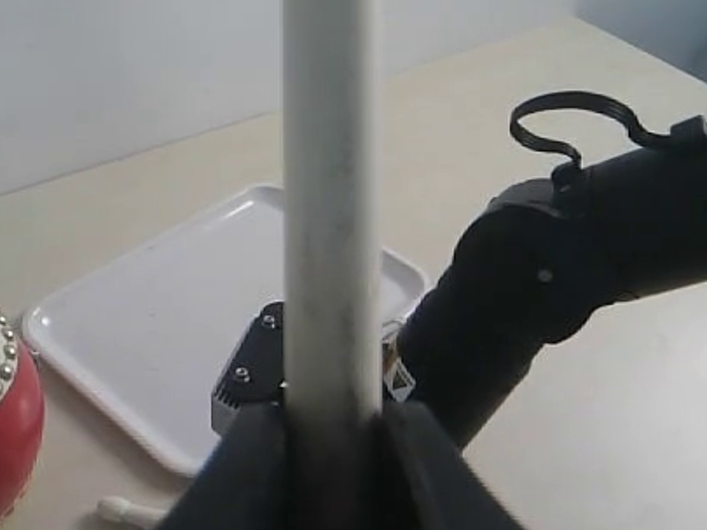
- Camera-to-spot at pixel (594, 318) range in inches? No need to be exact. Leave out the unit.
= 26
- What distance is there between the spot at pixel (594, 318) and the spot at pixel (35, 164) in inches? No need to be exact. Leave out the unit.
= 18
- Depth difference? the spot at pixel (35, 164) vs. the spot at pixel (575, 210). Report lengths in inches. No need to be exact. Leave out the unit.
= 13
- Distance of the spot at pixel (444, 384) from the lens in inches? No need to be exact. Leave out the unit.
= 16
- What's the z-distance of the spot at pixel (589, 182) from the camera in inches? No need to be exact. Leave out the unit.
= 15
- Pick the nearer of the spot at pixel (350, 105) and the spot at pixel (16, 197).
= spot at pixel (350, 105)
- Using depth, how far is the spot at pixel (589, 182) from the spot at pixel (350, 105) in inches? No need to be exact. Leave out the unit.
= 12
